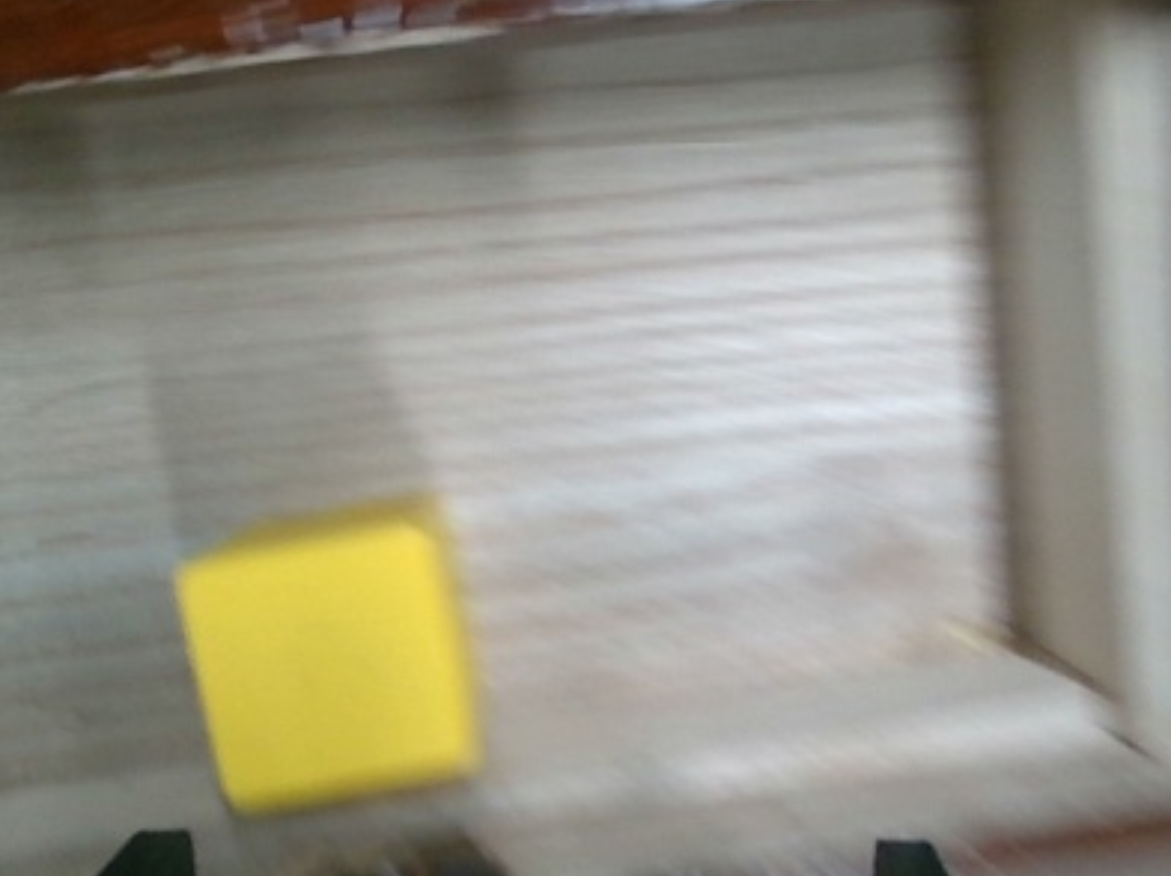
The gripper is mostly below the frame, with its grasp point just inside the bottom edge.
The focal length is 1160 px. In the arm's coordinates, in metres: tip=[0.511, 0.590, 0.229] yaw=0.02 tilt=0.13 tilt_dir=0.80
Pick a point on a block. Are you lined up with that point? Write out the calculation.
Block: at (326, 636)
Spot straight below the gripper: (528, 670)
Offset right in the image ≈ -0.042 m
Offset up in the image ≈ 0.021 m
Image right, in the arm's axes = (cos(yaw), sin(yaw)) = (cos(0.02), sin(0.02)) = (1.000, 0.020)
Image up, in the arm's axes = (-sin(yaw), cos(yaw)) = (-0.020, 1.000)
Move = offset right * image right + offset up * image up = -0.042 * (1.000, 0.020) + 0.021 * (-0.020, 1.000) = (-0.042, 0.020) m
Target = tip + move = (0.511, 0.590) + (-0.042, 0.020) = (0.469, 0.610) m
Length of the move = sqrt((-0.042)^2 + 0.020^2) = 0.047 m
Lined up (within 0.02 m)? 0.047 >= 0.02, so no
